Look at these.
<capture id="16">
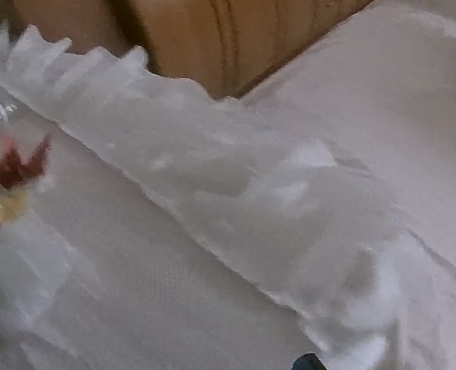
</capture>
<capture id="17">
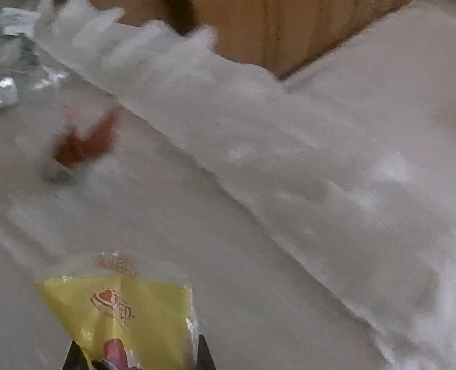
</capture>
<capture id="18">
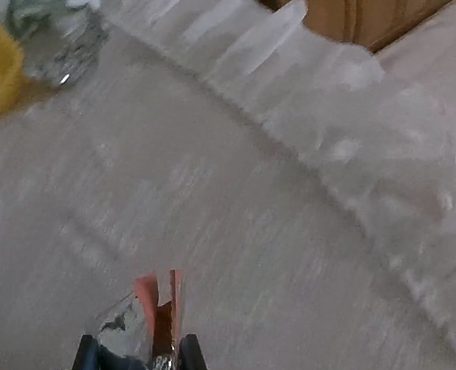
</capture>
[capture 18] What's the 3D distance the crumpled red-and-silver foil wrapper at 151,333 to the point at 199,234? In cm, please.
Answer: 8.7
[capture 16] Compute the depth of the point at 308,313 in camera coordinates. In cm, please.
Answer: 18.0
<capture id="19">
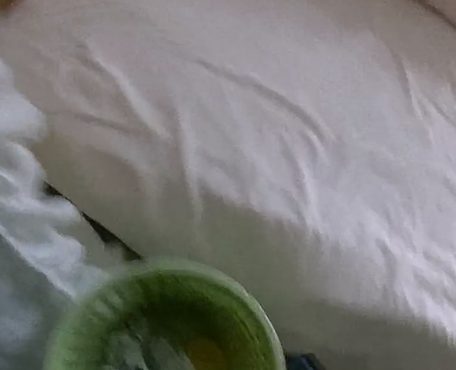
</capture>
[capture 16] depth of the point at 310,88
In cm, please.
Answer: 81.0
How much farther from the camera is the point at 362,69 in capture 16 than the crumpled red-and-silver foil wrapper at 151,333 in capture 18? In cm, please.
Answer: 77.5
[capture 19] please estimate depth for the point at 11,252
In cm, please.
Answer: 28.9
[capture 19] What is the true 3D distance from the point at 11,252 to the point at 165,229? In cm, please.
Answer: 22.7
